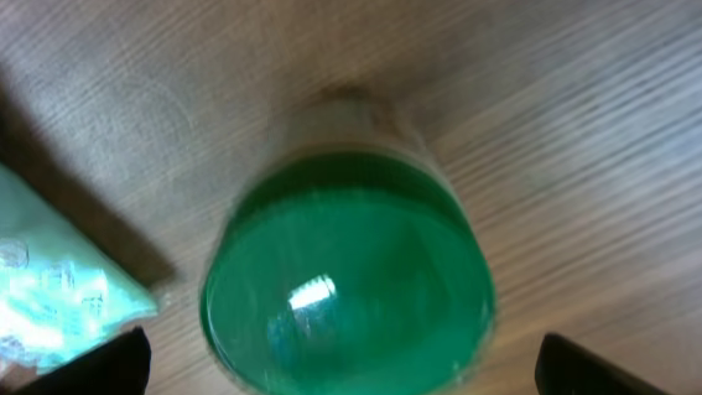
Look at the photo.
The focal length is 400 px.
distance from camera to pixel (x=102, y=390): 0.07 m
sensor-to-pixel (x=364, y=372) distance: 0.10 m
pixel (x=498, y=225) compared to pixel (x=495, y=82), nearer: Pixel (x=495, y=82)
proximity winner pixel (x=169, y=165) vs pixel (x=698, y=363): Pixel (x=169, y=165)
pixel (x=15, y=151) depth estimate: 0.16 m
